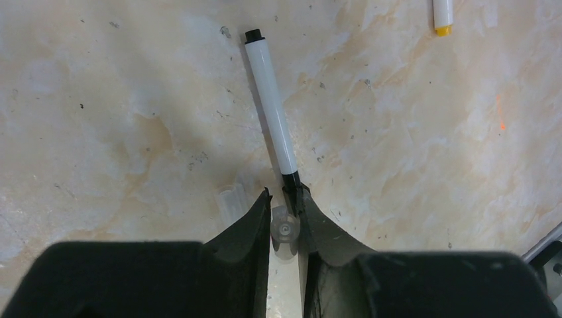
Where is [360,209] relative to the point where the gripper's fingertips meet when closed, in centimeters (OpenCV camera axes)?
(5.0, 1.4, 4.0)

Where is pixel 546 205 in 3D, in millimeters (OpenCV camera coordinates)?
(259, 46, 282)

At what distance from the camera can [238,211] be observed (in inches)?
6.08

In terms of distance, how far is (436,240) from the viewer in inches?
9.03

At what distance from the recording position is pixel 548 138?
0.252 m

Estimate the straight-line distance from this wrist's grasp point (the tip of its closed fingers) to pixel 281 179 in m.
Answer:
0.014

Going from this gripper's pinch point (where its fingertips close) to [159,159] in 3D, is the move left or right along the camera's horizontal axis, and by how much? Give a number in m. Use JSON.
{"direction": "left", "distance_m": 0.059}

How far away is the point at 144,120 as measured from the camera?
12.6cm

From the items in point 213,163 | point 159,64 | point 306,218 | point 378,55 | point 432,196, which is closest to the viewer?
point 306,218

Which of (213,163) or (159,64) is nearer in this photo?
(159,64)

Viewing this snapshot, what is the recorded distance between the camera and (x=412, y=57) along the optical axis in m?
0.173

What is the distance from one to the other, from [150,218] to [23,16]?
0.304 feet

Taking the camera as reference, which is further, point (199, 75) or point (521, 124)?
point (521, 124)

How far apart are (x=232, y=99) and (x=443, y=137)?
5.96 inches

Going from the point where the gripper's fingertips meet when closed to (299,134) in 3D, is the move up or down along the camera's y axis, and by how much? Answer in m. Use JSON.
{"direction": "up", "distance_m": 0.033}

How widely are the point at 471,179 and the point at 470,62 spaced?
3.60 inches

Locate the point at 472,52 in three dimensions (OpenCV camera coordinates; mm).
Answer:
(126, -72, 191)

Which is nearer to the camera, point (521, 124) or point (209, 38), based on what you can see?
point (209, 38)

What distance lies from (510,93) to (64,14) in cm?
27.8

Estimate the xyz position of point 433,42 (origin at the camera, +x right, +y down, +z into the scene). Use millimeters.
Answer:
(91, -72, 176)

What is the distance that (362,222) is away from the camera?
7.60 inches

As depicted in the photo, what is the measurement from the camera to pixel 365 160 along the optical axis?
180mm

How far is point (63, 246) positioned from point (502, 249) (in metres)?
0.344

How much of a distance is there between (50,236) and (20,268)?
1.8cm

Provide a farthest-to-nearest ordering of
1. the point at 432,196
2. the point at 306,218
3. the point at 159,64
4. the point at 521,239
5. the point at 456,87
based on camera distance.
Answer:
the point at 521,239
the point at 432,196
the point at 456,87
the point at 159,64
the point at 306,218

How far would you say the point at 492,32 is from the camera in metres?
0.192

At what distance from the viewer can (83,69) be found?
0.113 metres
